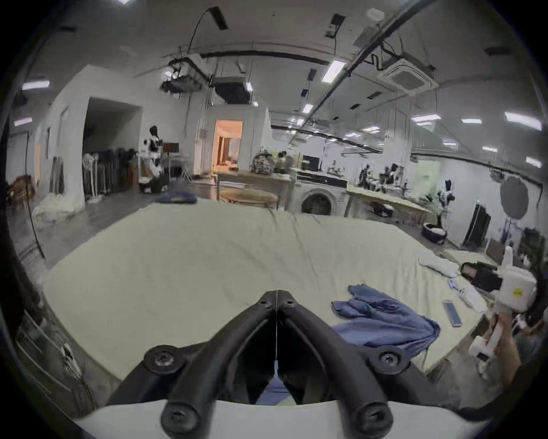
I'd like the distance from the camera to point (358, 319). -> ~14.5 in
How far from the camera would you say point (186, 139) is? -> ~203.1 in
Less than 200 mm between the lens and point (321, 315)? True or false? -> false
